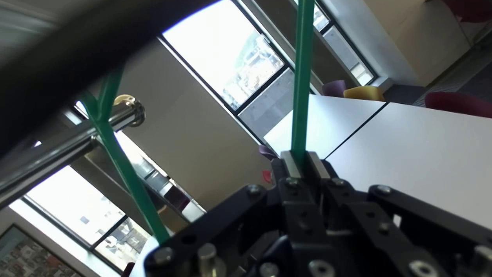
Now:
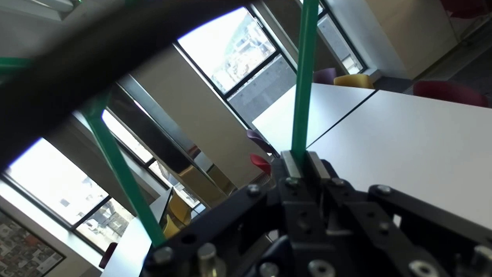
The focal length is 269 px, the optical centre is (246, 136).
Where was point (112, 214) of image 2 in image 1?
[130, 231]
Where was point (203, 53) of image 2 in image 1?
[213, 71]
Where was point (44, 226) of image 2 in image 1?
[65, 247]
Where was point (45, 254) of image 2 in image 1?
[65, 274]
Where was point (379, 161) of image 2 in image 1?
[393, 177]
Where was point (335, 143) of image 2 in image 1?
[348, 157]
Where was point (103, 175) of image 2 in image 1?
[119, 195]
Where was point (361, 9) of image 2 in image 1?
[367, 19]
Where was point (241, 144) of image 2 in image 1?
[253, 161]
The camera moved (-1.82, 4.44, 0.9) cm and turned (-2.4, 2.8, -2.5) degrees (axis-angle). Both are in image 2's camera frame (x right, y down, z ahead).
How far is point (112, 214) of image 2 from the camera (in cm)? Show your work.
In image 1: (130, 231)
Lens distortion: small
Without the rotation = (130, 231) rotated by (2.4, -2.8, 2.5) degrees = (112, 215)
Shift in y = 215 - 214 = 1 px, too small to triangulate
Depth ≈ 398.1 cm
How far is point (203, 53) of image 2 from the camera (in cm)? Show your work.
In image 1: (213, 71)
Lens distortion: small
Without the rotation = (213, 71) rotated by (2.4, -2.8, 2.5) degrees = (202, 57)
Shift in y = 57 - 53 = 4 px, too small to triangulate
Depth ≈ 349.6 cm
